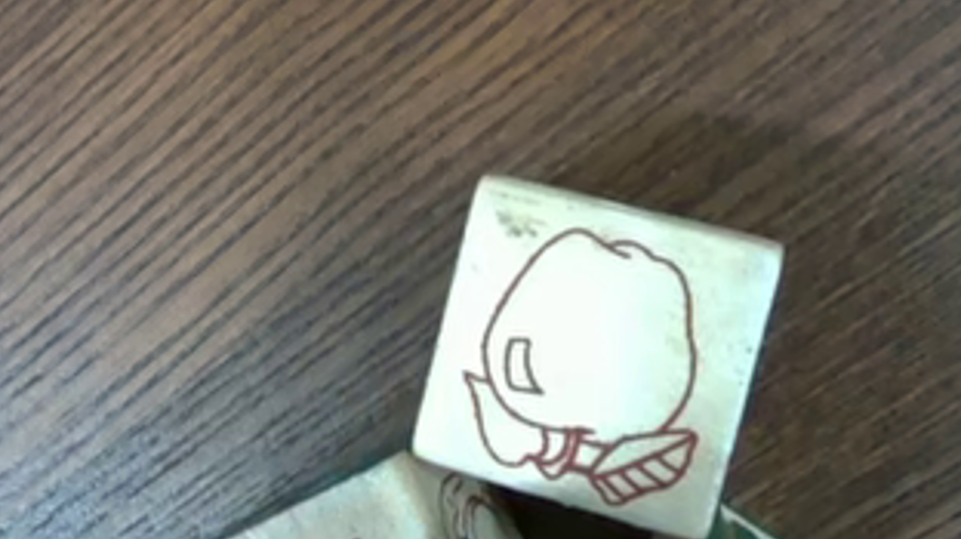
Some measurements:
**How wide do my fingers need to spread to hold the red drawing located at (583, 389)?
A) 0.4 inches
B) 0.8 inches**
B) 0.8 inches

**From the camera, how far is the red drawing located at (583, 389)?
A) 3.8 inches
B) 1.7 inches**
A) 3.8 inches

